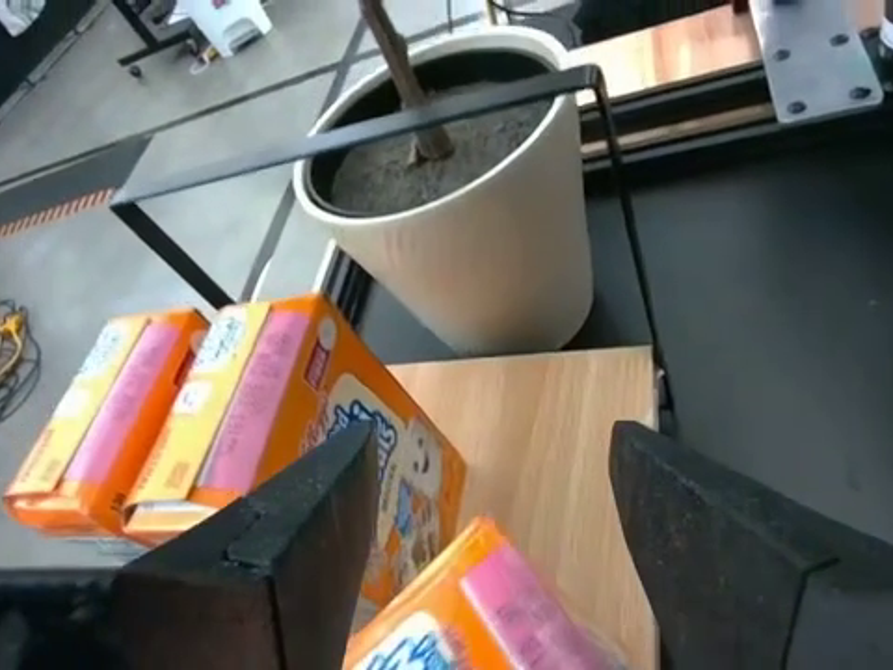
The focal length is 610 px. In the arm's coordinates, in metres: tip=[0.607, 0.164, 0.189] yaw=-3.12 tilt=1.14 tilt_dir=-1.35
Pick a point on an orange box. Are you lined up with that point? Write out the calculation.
Orange box: at (82, 466)
Going straight down, the gripper lands at: (636, 647)
Offset right in the picture ≈ -0.125 m
Offset up in the picture ≈ 0.030 m
Picture right, in the arm's axes = (cos(yaw), sin(yaw)) = (cos(-3.12), sin(-3.12)) = (-1.000, -0.022)
Picture up, in the arm's axes = (-sin(yaw), cos(yaw)) = (0.022, -1.000)
Move = offset right × picture right + offset up × picture up = -0.125 × (-1.000, -0.022) + 0.030 × (0.022, -1.000) = (0.126, -0.027) m
Target = tip + move = (0.607, 0.164) + (0.126, -0.027) = (0.733, 0.137) m
Length of the move = √(0.126² + (-0.027)²) = 0.129 m
Lined up (within 0.02 m)? 0.129 ≥ 0.02, so no
